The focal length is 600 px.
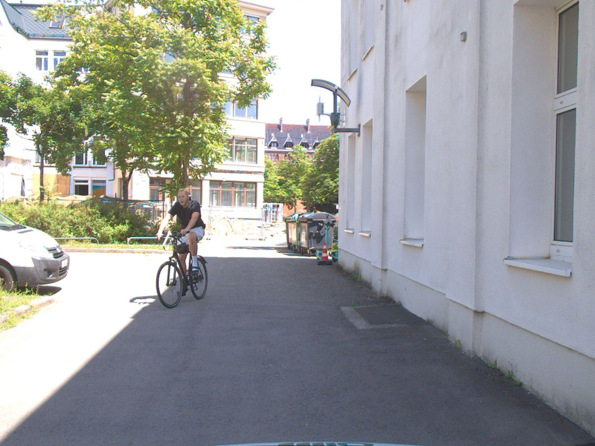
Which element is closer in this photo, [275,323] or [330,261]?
[275,323]

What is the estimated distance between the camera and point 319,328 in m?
7.82

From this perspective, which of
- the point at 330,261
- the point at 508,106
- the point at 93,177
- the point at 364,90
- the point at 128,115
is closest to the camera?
the point at 508,106

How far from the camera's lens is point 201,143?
25696 mm

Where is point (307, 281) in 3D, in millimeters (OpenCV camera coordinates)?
(222, 1203, 12948)

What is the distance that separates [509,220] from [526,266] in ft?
1.89

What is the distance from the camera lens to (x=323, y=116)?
1590 cm

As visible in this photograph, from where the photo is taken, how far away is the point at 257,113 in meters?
59.7

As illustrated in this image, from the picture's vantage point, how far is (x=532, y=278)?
5205 mm

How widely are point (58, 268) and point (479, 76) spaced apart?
7.81 metres

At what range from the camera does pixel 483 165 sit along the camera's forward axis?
243 inches

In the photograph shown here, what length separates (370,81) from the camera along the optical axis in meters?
12.5

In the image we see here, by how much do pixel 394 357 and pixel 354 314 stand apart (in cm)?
265

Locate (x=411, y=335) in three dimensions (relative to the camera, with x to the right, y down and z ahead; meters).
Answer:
(1.37, 1.29, 7.24)

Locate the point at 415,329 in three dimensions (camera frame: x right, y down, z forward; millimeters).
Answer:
(1488, 1278, 7593)

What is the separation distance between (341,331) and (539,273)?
3.12 metres

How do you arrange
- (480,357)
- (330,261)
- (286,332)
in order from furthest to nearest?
(330,261), (286,332), (480,357)

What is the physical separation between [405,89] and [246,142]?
5046cm

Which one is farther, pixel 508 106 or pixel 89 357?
pixel 89 357

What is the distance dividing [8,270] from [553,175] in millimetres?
8636

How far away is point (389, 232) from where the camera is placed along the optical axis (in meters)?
10.6

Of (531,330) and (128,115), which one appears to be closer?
(531,330)

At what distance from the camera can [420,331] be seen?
7.51m
